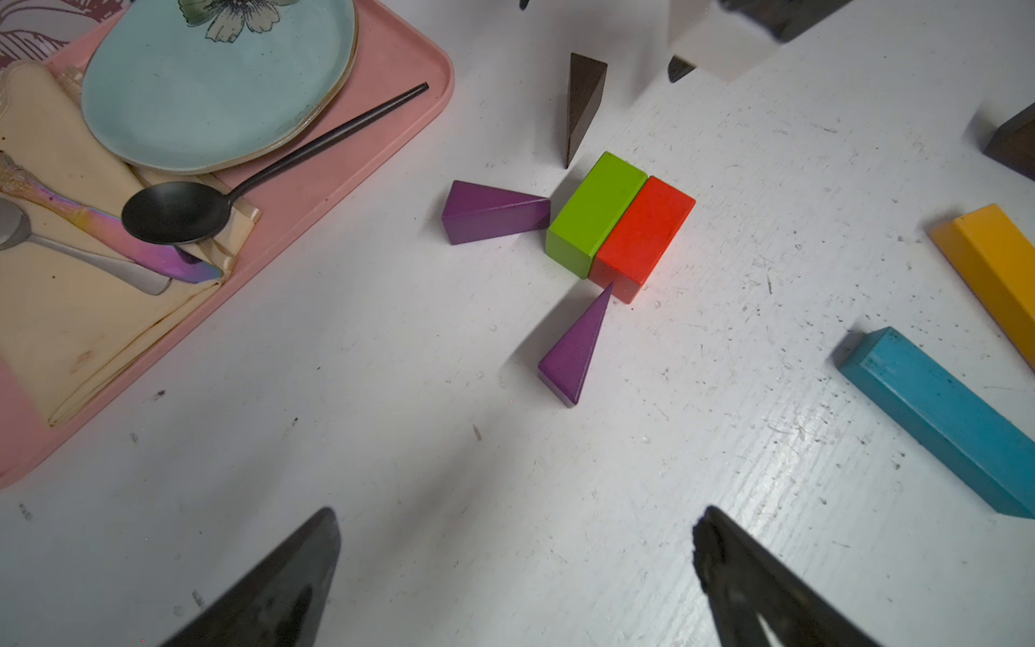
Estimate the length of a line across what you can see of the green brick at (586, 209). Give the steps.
True span ≈ 2.9 cm
Opposite edges: (570, 199), (614, 226)
Span in pixels = √((614 - 570)² + (226 - 199)²) = 52 px
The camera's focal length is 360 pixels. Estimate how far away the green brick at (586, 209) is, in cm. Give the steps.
Distance = focal length · true span / span in pixels = 360 · 2.9 / 52 = 20.1 cm
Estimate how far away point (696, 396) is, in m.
0.200
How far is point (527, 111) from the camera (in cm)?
26.4
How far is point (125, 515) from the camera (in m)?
0.197
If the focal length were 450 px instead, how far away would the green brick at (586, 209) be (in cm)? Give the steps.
Distance = focal length · true span / span in pixels = 450 · 2.9 / 52 = 25.1 cm
